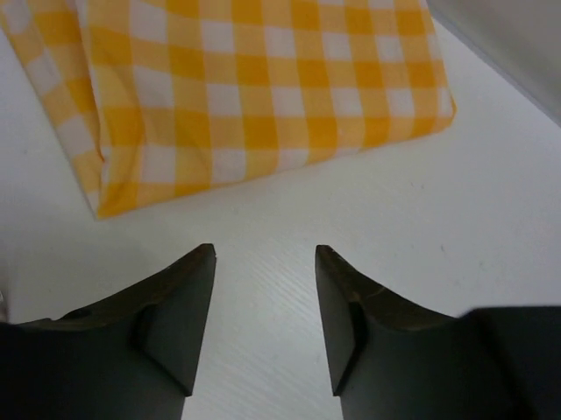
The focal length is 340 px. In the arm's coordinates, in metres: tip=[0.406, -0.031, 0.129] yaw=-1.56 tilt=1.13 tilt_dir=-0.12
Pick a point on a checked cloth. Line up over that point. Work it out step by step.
Checked cloth: at (263, 87)
Where the gripper would land: (234, 268)
Offset right in the image ~ 0.014 m
Offset up in the image ~ 0.136 m
Image right, in the arm's axes = (cos(yaw), sin(yaw)) = (cos(-1.56), sin(-1.56)) = (0.011, -1.000)
Image up, in the arm's axes = (-sin(yaw), cos(yaw)) = (1.000, 0.011)
Move = offset right * image right + offset up * image up = 0.014 * (0.011, -1.000) + 0.136 * (1.000, 0.011) = (0.136, -0.013) m
New position = tip + move = (0.406, -0.031) + (0.136, -0.013) = (0.542, -0.044) m
Distance to move = sqrt(0.136**2 + (-0.013)**2) = 0.137 m
Lined up before moving (within 0.02 m)? 0.137 >= 0.02, so no
